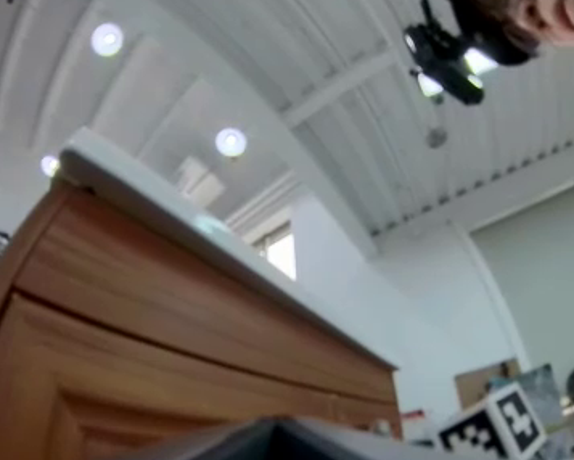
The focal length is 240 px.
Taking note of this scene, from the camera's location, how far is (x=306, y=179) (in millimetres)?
2313

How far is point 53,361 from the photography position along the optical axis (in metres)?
0.067

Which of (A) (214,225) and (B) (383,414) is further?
(B) (383,414)

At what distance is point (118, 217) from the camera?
0.134 meters

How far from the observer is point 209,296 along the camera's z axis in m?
0.161

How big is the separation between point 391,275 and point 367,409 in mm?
2791

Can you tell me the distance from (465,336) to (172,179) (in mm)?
5984

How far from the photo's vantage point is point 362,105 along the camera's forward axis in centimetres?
209.2

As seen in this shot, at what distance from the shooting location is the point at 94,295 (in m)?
0.098

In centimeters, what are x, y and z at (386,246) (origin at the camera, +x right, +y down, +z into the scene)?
(130.7, 18.2, 309.9)

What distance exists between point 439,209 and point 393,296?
1.246 m

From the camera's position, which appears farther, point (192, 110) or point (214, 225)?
point (192, 110)

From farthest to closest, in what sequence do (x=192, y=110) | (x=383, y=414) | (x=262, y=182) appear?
1. (x=262, y=182)
2. (x=192, y=110)
3. (x=383, y=414)

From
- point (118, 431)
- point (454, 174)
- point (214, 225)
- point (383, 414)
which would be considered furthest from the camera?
point (454, 174)

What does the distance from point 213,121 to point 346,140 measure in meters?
4.024

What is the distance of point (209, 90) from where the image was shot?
484.5 cm

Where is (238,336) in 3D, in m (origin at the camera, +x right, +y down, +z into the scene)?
(-0.036, 0.078, 0.163)

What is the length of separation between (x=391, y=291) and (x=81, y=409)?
2.981 metres

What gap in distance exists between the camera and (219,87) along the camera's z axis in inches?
68.24

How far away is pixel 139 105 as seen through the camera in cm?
503.1

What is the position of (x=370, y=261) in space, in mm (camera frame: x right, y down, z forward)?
(1107, 382, 3119)

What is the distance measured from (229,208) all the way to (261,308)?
6.827m

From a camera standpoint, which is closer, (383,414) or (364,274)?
(383,414)
